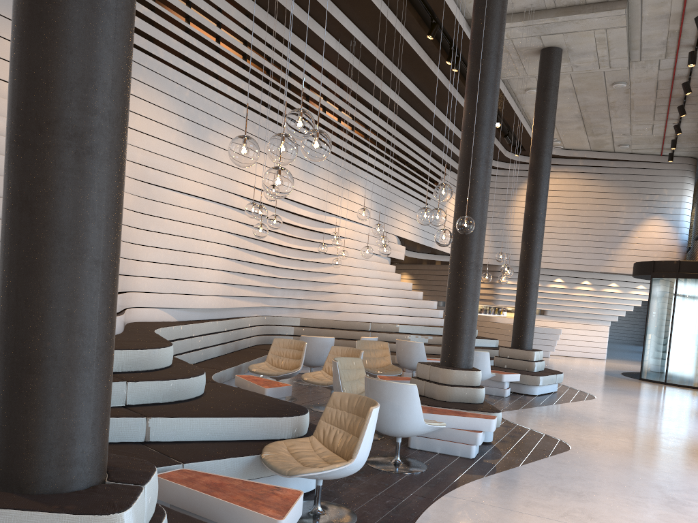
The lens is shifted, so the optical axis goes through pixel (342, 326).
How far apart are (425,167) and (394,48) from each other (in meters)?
5.26

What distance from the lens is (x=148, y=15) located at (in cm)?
669

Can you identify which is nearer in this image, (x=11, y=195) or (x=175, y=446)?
(x=11, y=195)

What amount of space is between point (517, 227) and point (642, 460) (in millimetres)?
13143

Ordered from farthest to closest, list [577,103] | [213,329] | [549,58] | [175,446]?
[577,103] → [549,58] → [213,329] → [175,446]

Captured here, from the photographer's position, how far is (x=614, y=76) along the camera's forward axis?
11857mm

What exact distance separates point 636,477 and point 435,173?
12172 millimetres

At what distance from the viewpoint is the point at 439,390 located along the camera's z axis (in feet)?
21.6

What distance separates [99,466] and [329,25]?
897 centimetres

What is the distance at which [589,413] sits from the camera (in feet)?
28.7

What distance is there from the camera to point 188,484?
3.18 metres

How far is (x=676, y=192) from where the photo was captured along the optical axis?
17259 millimetres

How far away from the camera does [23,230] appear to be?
6.23 ft

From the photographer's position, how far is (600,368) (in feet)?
52.7

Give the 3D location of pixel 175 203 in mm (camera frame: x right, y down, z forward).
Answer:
(-2042, -1504, 7369)

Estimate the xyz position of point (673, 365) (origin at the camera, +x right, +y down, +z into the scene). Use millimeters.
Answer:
(7347, 864, 13336)

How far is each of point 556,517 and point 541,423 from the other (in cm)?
360

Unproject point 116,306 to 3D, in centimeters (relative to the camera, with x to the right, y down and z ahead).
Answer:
(-80, -7, 213)

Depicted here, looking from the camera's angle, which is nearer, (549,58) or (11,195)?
(11,195)

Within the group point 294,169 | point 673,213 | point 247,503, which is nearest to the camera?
point 247,503

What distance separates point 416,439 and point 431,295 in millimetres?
16051

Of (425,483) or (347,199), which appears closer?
(425,483)

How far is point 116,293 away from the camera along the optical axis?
6.94ft
